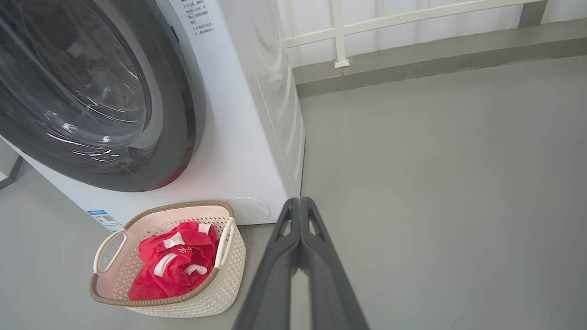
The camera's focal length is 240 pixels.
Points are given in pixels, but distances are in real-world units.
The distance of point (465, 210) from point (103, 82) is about 80 centimetres.
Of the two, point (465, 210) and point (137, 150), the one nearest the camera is point (137, 150).
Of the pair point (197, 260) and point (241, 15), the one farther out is point (197, 260).
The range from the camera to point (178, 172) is 46 centimetres.
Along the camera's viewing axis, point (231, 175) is 50 centimetres out.
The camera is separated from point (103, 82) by 44 centimetres.
